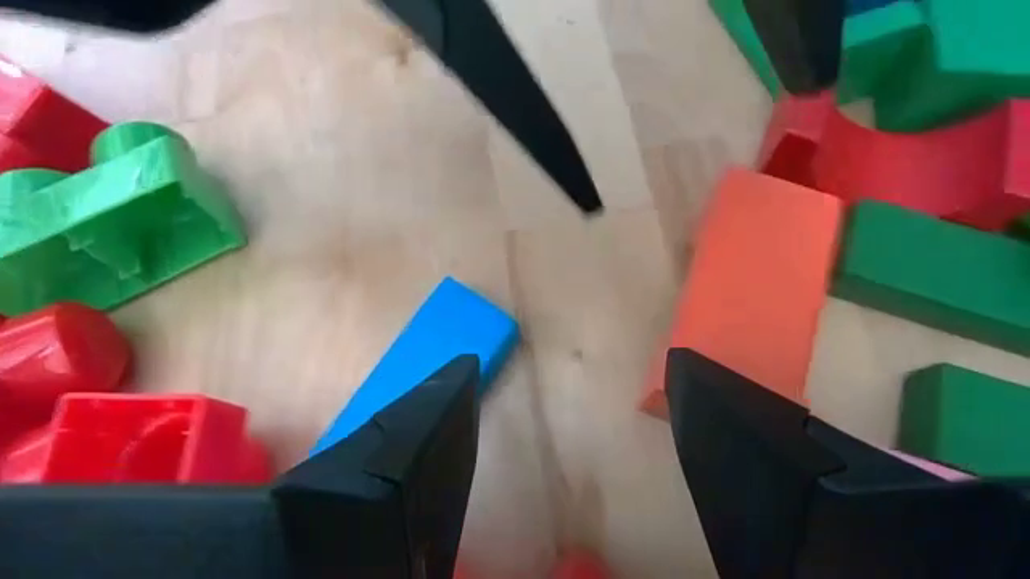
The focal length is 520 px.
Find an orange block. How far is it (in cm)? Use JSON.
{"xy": [752, 296], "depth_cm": 11.7}
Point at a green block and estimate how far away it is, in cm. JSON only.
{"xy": [116, 225], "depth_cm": 14.0}
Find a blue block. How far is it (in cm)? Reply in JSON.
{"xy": [459, 327], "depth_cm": 13.2}
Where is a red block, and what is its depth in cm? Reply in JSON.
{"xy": [945, 171], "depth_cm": 13.4}
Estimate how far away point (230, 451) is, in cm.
11.5
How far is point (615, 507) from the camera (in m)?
0.128
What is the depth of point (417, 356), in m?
0.130
